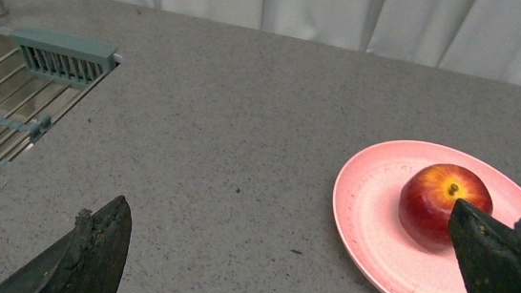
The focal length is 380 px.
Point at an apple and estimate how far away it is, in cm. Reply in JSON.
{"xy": [428, 196], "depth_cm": 34.8}
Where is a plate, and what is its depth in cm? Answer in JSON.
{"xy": [420, 280], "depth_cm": 35.3}
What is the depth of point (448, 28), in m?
0.627
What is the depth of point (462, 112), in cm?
57.0
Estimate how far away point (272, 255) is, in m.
0.368
